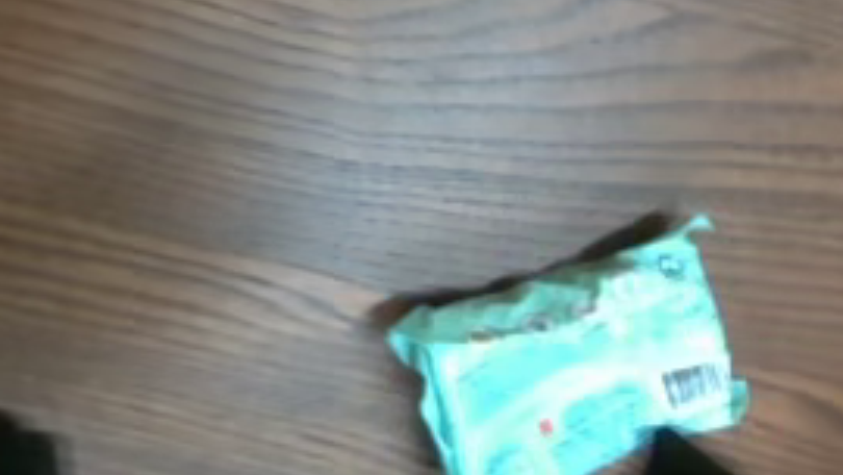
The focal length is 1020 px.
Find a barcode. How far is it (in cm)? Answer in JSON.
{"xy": [691, 382], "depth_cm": 35.3}
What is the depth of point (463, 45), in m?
0.362
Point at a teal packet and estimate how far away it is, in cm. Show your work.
Pixel: (572, 360)
Edge pixels: (537, 276), (600, 465)
Size in the image = √((600 − 537)² + (465 − 276)²) = 199 px
Actual size ≈ 6.9 cm
Distance from the camera = focal length × actual size / size in the image = 1020 × 6.9 / 199 = 35.4 cm
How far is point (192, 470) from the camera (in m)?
0.349
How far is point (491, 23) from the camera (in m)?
0.364
